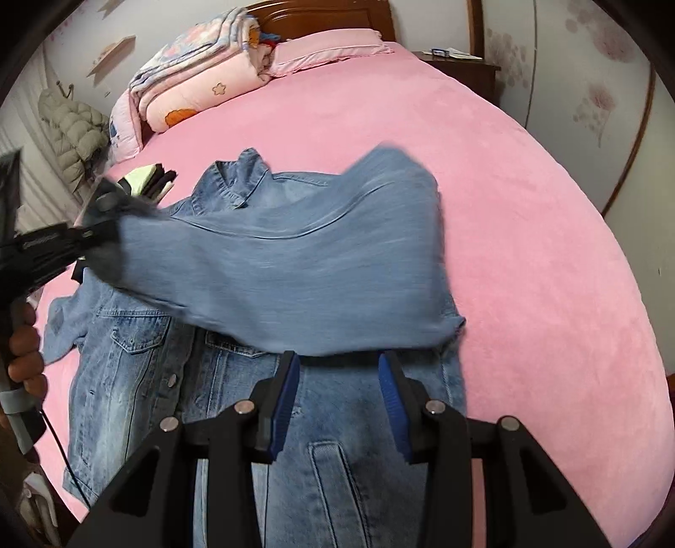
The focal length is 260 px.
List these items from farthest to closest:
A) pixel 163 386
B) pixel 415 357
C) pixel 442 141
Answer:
pixel 442 141, pixel 163 386, pixel 415 357

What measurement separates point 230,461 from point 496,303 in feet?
0.750

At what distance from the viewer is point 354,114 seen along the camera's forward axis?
1.539 feet

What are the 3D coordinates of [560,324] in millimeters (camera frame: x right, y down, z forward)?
(208, 33, 175)

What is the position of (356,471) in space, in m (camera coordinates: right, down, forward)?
(0.012, 0.131, 0.154)

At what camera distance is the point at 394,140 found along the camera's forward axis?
37.9cm

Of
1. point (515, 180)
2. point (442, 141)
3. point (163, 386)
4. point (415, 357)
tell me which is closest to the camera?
point (415, 357)

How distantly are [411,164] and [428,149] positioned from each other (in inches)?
5.69

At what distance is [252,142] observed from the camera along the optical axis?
49.2 centimetres

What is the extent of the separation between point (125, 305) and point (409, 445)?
1.440ft

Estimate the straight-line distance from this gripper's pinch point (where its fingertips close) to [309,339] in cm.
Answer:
7.8

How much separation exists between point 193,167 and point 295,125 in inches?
10.48

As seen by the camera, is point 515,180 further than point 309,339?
Yes

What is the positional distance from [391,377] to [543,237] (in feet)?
0.882

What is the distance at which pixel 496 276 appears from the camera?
0.707 ft

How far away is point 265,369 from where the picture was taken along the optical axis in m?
0.224

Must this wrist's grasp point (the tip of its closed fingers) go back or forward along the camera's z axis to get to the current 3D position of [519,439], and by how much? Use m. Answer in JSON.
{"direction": "back", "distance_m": 0.075}

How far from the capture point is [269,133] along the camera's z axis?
498 millimetres

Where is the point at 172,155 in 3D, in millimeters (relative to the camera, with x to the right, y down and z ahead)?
(-537, -432, 624)

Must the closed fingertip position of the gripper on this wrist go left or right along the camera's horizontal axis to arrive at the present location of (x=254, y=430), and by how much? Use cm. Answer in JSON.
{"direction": "left", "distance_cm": 2.8}

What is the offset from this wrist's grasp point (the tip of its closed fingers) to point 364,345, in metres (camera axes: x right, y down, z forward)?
(0.018, 0.005, 0.063)

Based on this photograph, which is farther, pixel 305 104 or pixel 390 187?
pixel 305 104

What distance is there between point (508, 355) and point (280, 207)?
0.972 feet

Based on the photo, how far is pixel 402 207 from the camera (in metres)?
0.226

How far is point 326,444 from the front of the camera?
0.171 metres

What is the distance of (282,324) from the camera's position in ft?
0.704

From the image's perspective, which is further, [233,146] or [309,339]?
[233,146]
